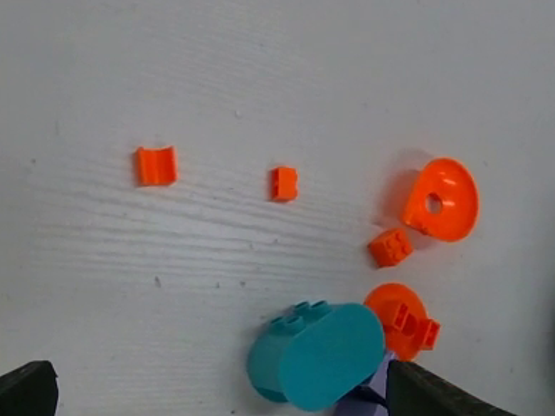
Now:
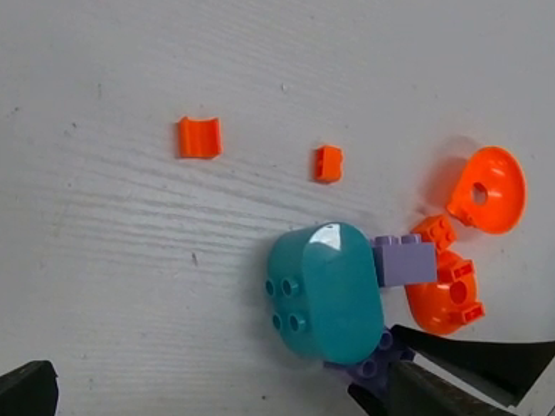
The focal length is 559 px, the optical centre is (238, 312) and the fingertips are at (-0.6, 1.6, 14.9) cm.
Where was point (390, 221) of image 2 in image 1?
[348, 234]
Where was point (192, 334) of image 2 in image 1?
[159, 354]
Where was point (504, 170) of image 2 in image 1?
[456, 180]
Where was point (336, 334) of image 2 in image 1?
[304, 349]
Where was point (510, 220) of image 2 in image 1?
[465, 227]
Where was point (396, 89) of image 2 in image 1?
[346, 107]
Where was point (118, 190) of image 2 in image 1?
[79, 220]
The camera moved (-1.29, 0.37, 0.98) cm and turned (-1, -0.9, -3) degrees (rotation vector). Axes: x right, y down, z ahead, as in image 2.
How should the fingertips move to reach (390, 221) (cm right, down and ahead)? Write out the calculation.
Match in image 1: (348, 234)
Lens distortion: small
With the camera's turn undone = (348, 234) rotated by (1, 0.9, 3) degrees = (362, 230)
Parallax in x = 362 - 390 = -28 px
Pixels from centre = 362 - 238 = 124 px
Depth = (focal length × move right - pixels from centre × move ahead) / parallax = (559 × (-1.29) - 124 × 0.98) / (-28) = (-721.11 - 121.52) / (-28) = -842.63 / (-28) = 30.1 cm
Right of the camera = (x - centre x) × depth / focal length = (390 - 238) × 30.1 / 559 = 8.2 cm
Down from the camera = (y - centre y) × depth / focal length = (221 - 312) × 30.1 / 559 = -4.9 cm
Offset = (right, down, depth) - fingertips = (8.2, -4.9, 30.1) - (-0.6, 1.6, 14.9) = (8.8, -6.5, 15.2) cm
Between the fingers? no
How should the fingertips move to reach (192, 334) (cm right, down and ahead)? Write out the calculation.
Match in image 1: (159, 354)
Lens distortion: small
With the camera's turn undone = (159, 354) rotated by (1, 0.9, 3) degrees = (166, 340)
Parallax in x = 166 - 192 = -26 px
Pixels from centre = 166 - 238 = -72 px
Depth = (focal length × move right - pixels from centre × move ahead) / parallax = (559 × (-1.29) - (-72) × 0.98) / (-26) = (-721.11 - (-70.56)) / (-26) = -650.55 / (-26) = 25.0 cm
Right of the camera = (x - centre x) × depth / focal length = (192 - 238) × 25.0 / 559 = -2.1 cm
Down from the camera = (y - centre y) × depth / focal length = (334 - 312) × 25.0 / 559 = 1.0 cm
Offset = (right, down, depth) - fingertips = (-2.1, 1.0, 25.0) - (-0.6, 1.6, 14.9) = (-1.5, -0.6, 10.1) cm
Between the fingers? no
